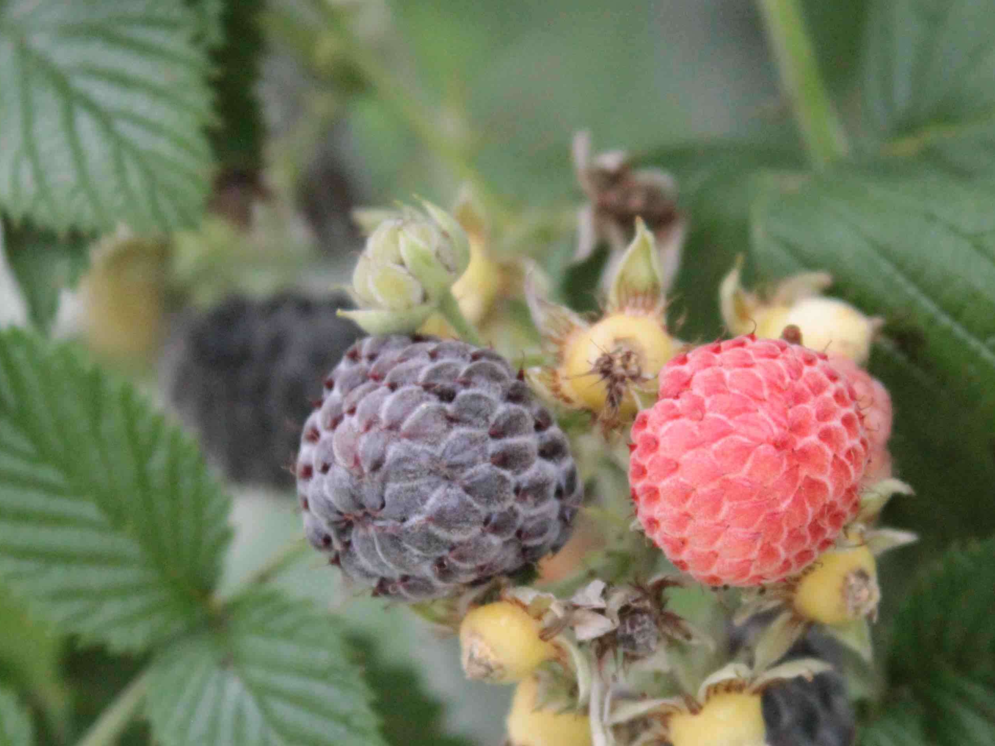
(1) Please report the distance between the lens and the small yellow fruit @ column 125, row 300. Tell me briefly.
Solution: Looks like 16.6 cm.
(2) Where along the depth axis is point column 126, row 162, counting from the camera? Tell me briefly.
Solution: Somewhere near 13.5 cm.
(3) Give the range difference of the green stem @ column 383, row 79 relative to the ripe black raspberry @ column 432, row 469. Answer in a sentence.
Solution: The gap is 4.4 cm.
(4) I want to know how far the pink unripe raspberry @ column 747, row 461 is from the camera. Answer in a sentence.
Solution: Its depth is about 10.7 cm.
